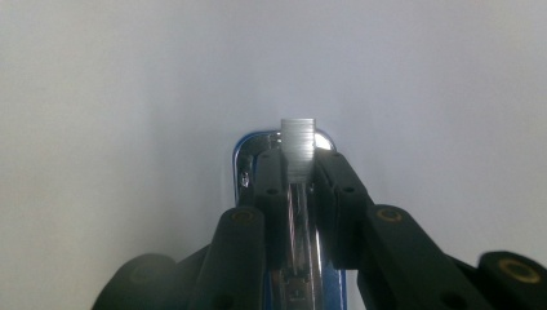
To fit around the staple strip located at (x=298, y=145), the fingers should spread 1.1 cm.
Seen from the camera, the staple strip located at (x=298, y=145) lies at a depth of 9.9 cm.
The longest visible dimension of the staple strip located at (x=298, y=145) is 2.3 cm.
